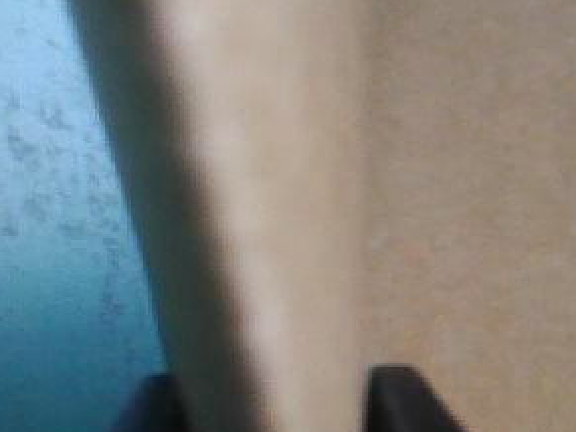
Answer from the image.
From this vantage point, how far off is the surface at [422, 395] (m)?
~0.108 meters.

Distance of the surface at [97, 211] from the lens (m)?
~0.317 meters.

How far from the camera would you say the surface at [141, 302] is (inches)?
~12.4 inches.

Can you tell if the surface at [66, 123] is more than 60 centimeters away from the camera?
No.

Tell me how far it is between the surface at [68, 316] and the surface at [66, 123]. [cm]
~6.4 centimeters.

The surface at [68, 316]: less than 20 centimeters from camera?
No.

